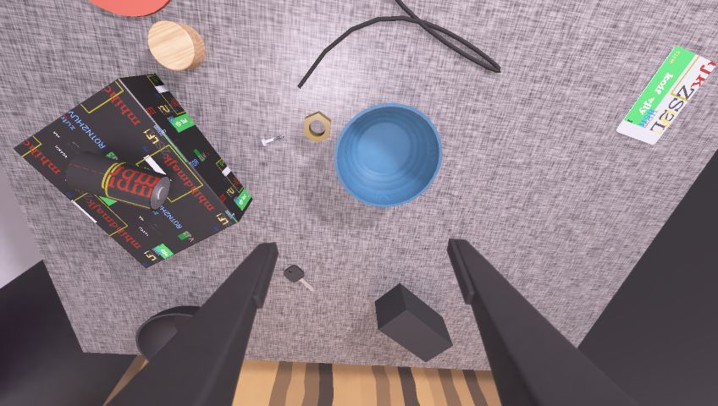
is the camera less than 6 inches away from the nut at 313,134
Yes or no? No
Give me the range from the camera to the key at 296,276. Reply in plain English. Measured from the camera, the key at 296,276 is 15.2 inches away.
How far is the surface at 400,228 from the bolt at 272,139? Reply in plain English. Straight-line distance, the surface at 400,228 to the bolt at 272,139: 7.2 inches.
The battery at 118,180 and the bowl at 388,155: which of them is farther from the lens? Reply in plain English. Between the battery at 118,180 and the bowl at 388,155, the greater distance from the camera belongs to the bowl.
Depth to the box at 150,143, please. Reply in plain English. The distance between the camera and the box at 150,143 comes out to 9.9 inches.
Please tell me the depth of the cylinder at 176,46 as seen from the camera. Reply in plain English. Along the camera's viewing axis, the cylinder at 176,46 is 9.6 inches out.
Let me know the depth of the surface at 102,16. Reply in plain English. The z-distance from the camera to the surface at 102,16 is 9.9 inches.
